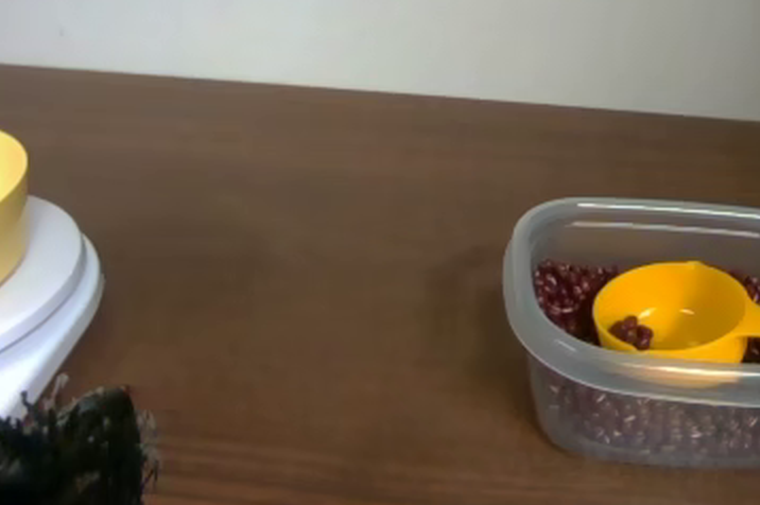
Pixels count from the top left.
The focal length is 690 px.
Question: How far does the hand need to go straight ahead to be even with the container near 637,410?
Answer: Around 13.2 centimetres

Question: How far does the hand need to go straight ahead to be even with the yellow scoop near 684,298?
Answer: Around 19.2 centimetres

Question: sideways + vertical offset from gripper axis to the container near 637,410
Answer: Right: 6.2 centimetres / down: 11.9 centimetres

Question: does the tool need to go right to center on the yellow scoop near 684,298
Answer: Yes

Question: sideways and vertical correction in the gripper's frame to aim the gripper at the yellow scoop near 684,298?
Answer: Right: 9.5 centimetres / down: 10.9 centimetres

